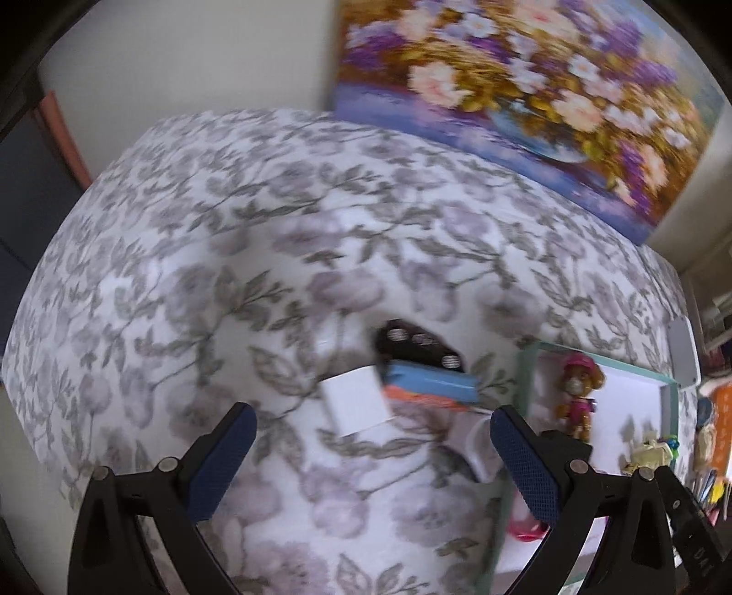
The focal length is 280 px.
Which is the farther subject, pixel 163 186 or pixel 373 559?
pixel 163 186

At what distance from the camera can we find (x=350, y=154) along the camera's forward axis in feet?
1.079

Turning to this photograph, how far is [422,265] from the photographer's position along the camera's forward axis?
0.263 metres

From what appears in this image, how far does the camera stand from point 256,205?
0.286 metres

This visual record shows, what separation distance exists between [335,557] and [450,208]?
350mm

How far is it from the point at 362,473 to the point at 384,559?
8.0 centimetres

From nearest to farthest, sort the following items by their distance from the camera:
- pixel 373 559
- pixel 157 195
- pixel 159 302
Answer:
pixel 373 559 → pixel 159 302 → pixel 157 195

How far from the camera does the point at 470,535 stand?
17.3 centimetres

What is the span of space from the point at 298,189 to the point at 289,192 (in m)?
0.012

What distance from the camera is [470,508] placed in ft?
0.601

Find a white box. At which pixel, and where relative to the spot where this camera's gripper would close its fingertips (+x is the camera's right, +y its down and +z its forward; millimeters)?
(357,403), offset (-9, 21, 59)

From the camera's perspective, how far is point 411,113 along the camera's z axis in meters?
0.329

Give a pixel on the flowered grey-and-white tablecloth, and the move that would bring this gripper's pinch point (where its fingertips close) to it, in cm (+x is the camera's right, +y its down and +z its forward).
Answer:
(192, 256), offset (-18.8, -10.4, 11.7)

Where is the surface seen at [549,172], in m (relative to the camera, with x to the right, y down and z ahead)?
(0.273, -0.229, 0.322)

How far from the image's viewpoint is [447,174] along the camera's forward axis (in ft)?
1.064

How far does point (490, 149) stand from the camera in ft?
1.100

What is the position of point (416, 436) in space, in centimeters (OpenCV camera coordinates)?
(3.6, 9.0, 20.6)

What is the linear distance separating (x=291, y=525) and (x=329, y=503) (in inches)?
1.48

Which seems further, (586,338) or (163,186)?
(163,186)
